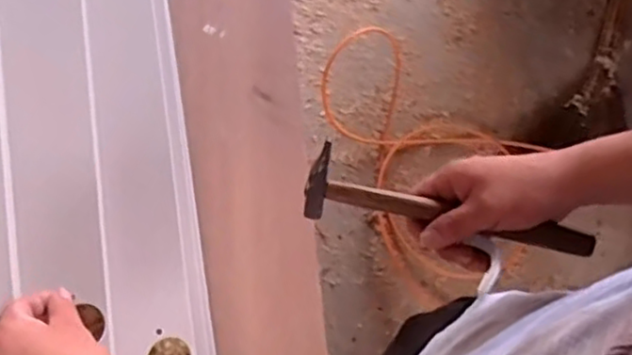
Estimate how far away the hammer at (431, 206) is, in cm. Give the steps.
Edges: (305, 197), (595, 237)
Actual size parallel to the image plane ≈ 24.3 cm
Size in pixels = √((595 − 305)² + (237 − 197)²) = 293 px
Focal length ≈ 680 px
Depth = focal length × actual size / size in pixels = 680 × 24.3 / 293 = 56.4 cm
